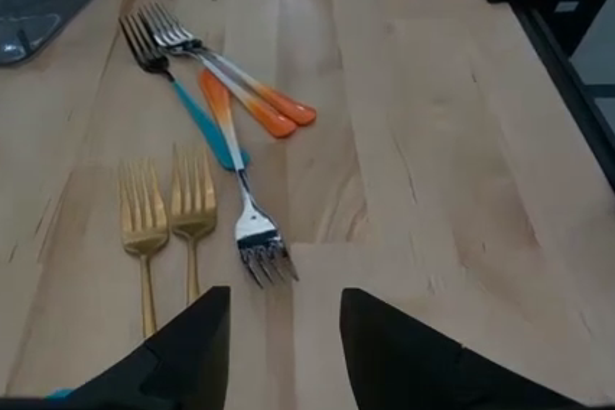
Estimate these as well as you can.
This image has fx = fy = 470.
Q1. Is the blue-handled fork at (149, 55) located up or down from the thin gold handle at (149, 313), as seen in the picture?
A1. up

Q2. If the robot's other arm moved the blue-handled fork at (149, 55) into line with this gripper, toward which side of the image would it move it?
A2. right

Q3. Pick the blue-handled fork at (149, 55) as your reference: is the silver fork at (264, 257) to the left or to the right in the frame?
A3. right

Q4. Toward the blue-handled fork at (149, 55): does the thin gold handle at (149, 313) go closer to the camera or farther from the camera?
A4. farther

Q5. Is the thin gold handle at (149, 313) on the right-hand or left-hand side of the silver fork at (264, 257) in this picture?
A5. left

